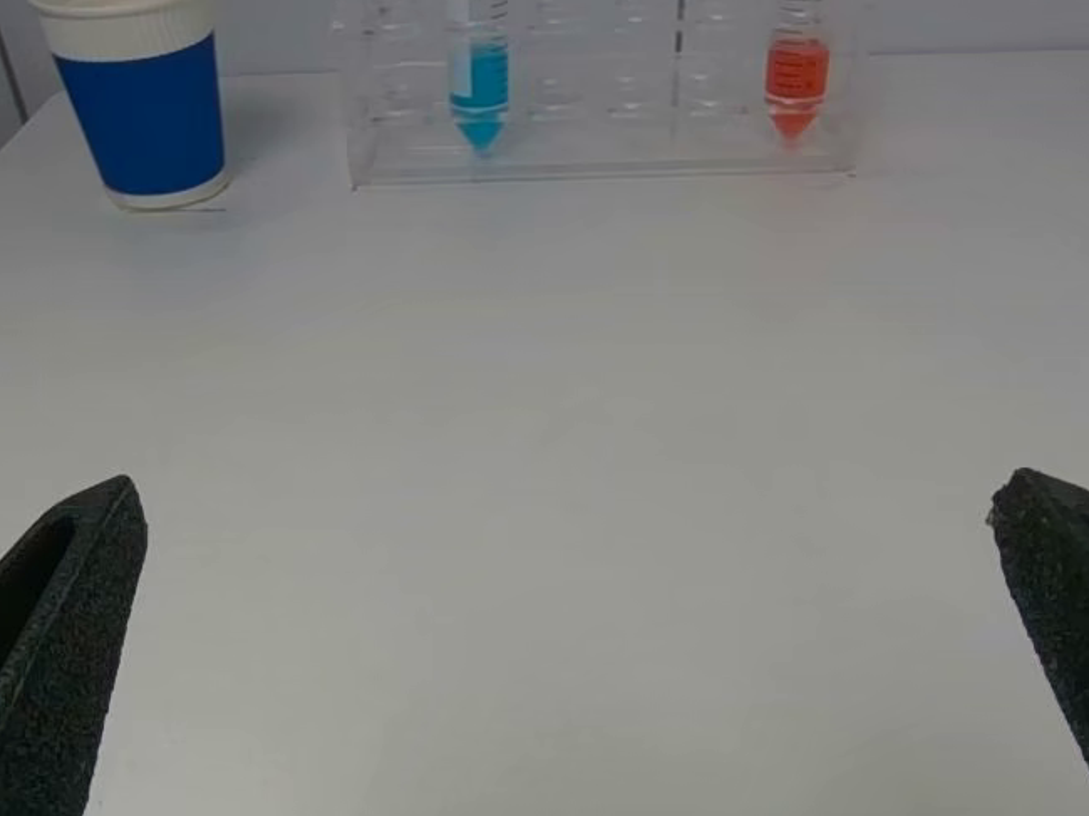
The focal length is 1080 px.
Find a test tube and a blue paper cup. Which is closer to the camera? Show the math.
Test tube: pixel (801, 74), depth ≈ 49.8 cm
Blue paper cup: pixel (124, 12), depth ≈ 44.8 cm
Comparison: 44.8 < 49.8
Closer to the camera: blue paper cup
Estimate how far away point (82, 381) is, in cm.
40.7
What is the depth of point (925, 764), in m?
0.263
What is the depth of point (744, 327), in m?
0.418
